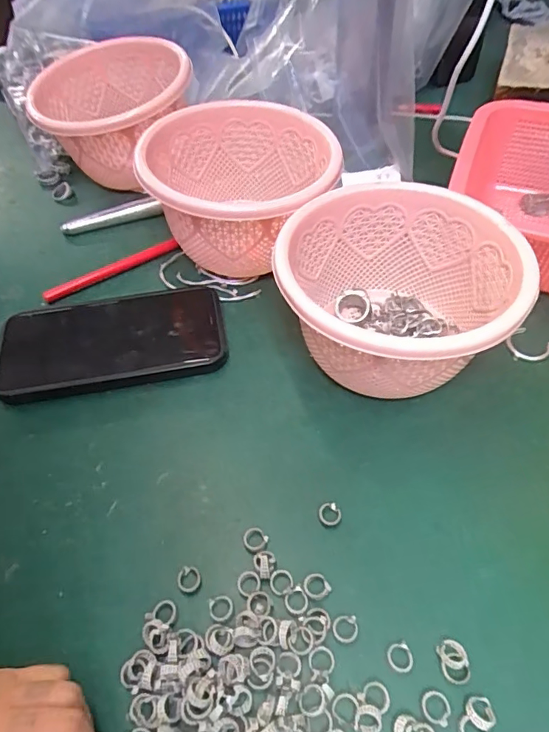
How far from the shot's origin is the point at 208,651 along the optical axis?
23.3 centimetres

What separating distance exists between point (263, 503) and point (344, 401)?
9.1 centimetres

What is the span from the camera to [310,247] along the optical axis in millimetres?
336

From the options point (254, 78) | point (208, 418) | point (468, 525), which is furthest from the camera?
point (254, 78)

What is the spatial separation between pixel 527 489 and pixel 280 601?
0.160 metres

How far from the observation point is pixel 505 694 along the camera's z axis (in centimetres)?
22.3

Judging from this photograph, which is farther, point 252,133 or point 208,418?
point 252,133

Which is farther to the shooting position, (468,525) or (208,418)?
(208,418)

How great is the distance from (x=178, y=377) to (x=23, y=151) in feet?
1.123

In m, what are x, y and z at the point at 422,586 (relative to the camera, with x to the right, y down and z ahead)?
(0.078, 0.116, 0.255)

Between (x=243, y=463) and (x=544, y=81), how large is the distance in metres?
0.527

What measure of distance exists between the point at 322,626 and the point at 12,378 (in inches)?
9.78

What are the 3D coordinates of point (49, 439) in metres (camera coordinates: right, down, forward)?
(-0.146, 0.048, 0.314)

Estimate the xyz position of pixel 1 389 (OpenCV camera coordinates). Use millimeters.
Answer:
(-182, 16, 323)

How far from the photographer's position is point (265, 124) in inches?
15.72

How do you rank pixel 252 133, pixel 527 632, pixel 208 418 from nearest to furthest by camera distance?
pixel 527 632 → pixel 208 418 → pixel 252 133

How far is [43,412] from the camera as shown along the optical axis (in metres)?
0.327

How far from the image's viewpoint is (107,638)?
24.1 centimetres

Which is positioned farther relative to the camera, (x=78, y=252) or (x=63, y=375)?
(x=78, y=252)

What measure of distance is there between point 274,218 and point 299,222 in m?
0.025

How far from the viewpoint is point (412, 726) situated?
21.4cm

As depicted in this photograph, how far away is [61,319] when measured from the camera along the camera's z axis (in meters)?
0.358

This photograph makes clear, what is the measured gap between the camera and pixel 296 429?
1.050ft
